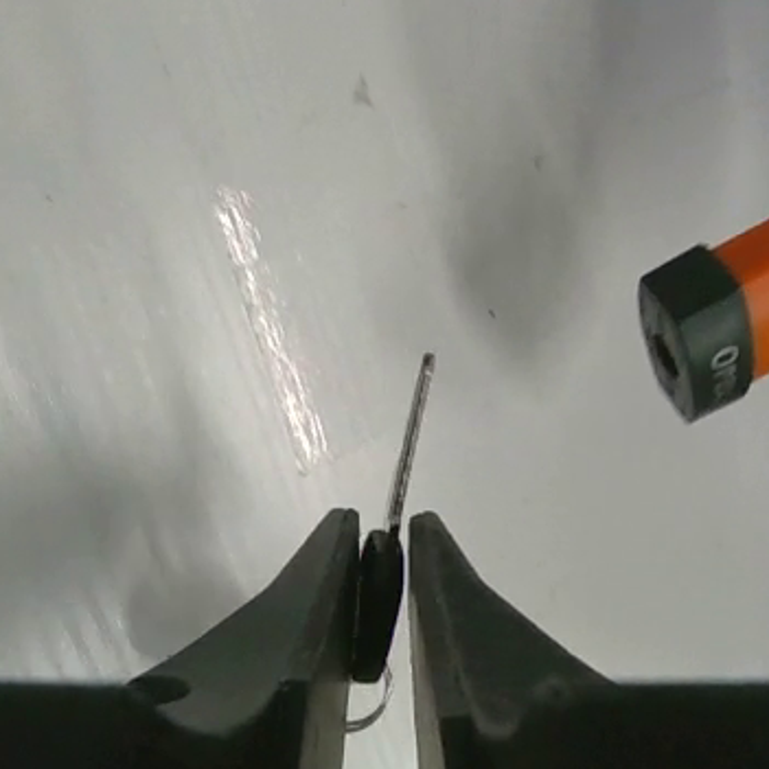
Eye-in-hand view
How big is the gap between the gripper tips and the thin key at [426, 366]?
Something like 0.073 metres.

